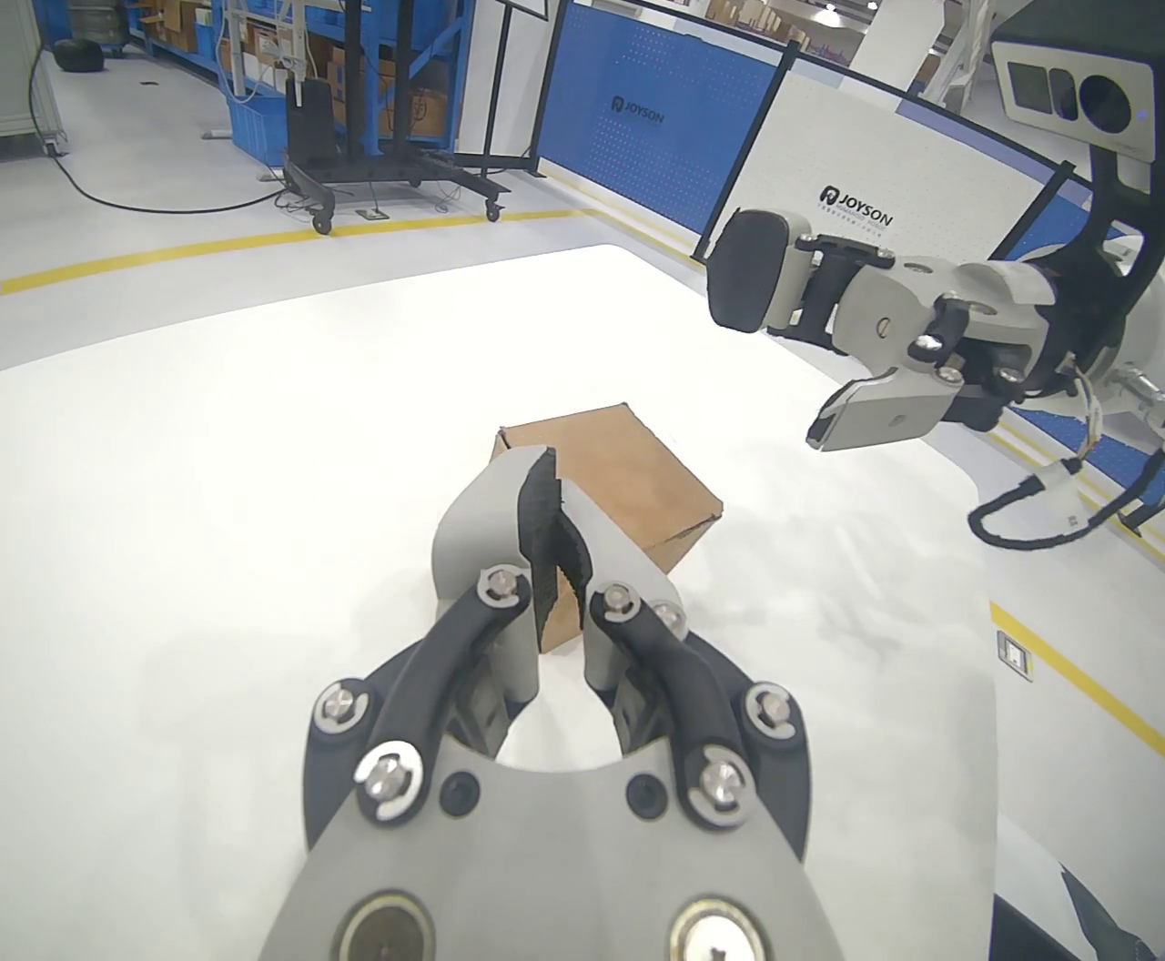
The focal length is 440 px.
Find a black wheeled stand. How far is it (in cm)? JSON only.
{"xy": [313, 165], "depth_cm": 179.6}
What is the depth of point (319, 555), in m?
0.211
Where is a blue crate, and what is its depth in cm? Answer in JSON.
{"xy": [257, 121], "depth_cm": 198.3}
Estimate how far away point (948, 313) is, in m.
0.143
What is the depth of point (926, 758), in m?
0.241
